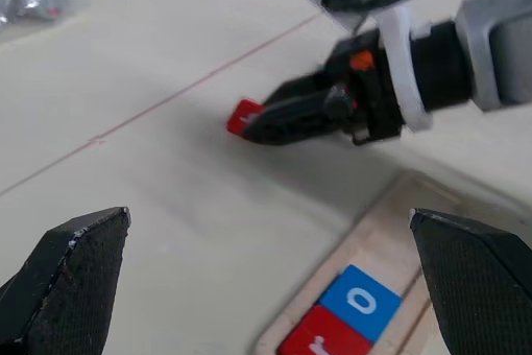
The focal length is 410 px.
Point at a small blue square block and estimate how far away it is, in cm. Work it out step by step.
Position in the image: (356, 298)
Edge pixels: (334, 281), (388, 322)
Size in the image = sqrt((388 - 334)^2 + (322 - 281)^2) = 68 px
Physical size: about 3.1 cm
Distance = focal length * physical size / size in the image = 410 * 3.1 / 68 = 18.7 cm
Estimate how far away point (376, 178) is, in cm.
26.7
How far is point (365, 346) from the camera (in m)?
0.18
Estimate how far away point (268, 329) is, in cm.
18.9
